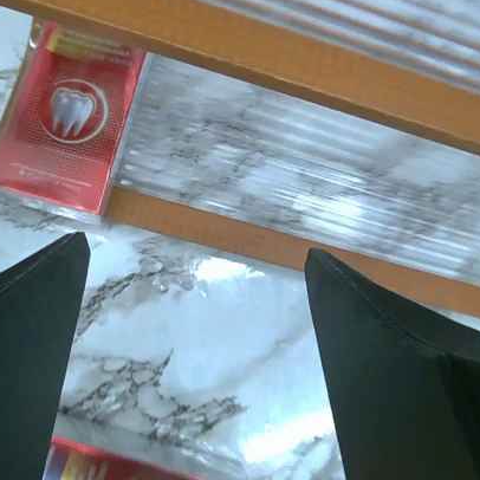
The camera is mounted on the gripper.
From the fingertips, the distance to the red carton located at (57, 143) comes to 12 centimetres.
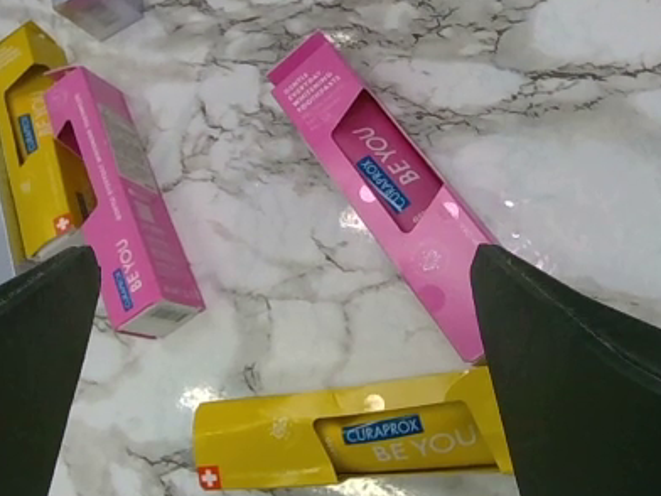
From the fingertips, the distance to the pink carton located at (425, 228) comes to 13 centimetres.
